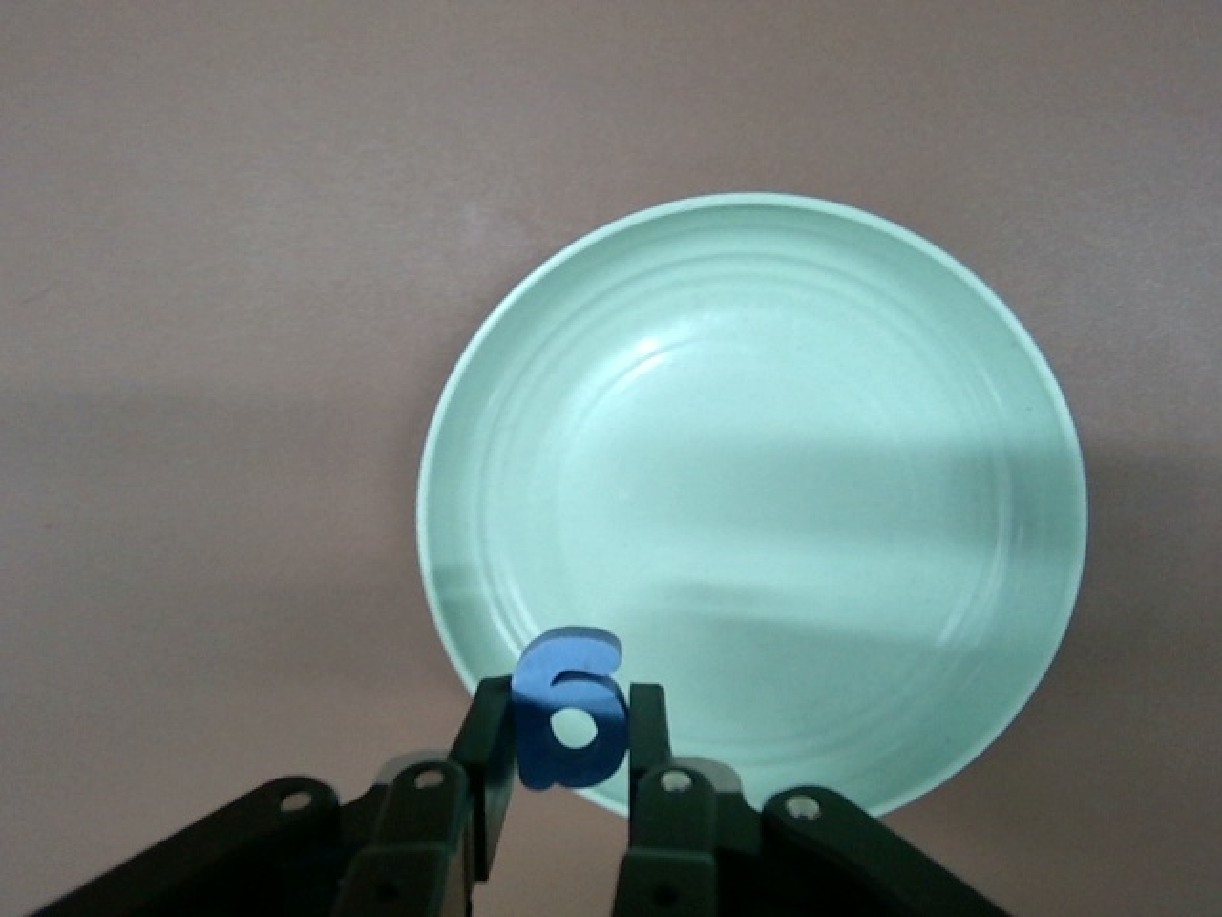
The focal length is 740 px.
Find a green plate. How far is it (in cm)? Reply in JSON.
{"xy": [753, 440], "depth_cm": 24.1}
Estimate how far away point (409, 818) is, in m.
0.106
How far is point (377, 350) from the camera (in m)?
0.253
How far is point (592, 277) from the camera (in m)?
0.228
